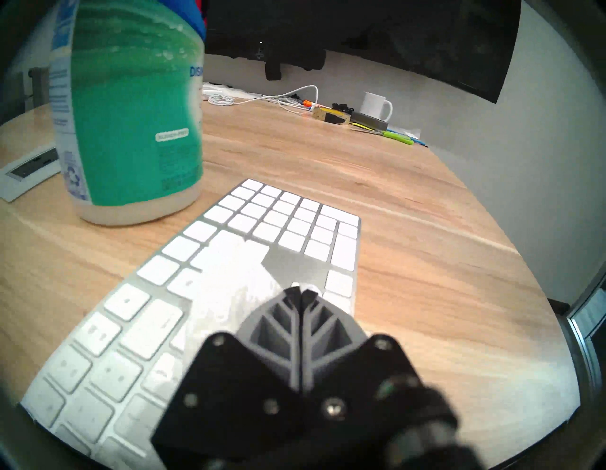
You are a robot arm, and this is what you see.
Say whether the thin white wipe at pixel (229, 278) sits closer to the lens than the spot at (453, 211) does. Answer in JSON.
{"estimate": true}
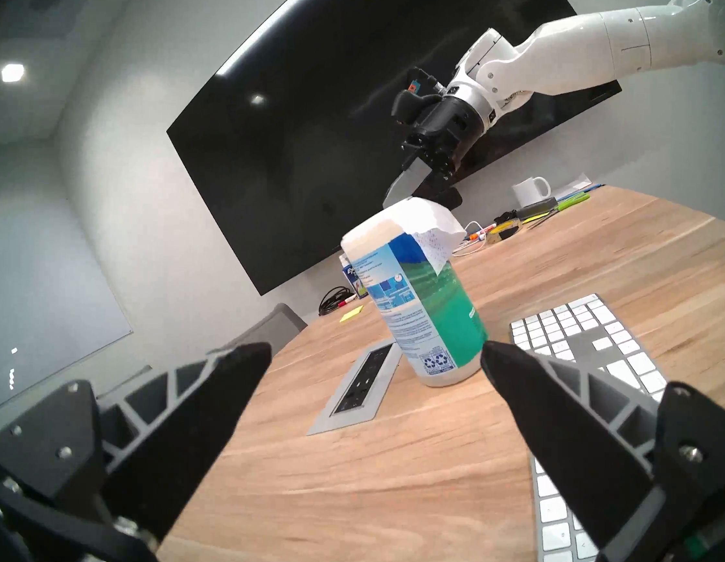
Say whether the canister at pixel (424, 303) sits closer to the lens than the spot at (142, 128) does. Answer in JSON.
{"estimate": true}
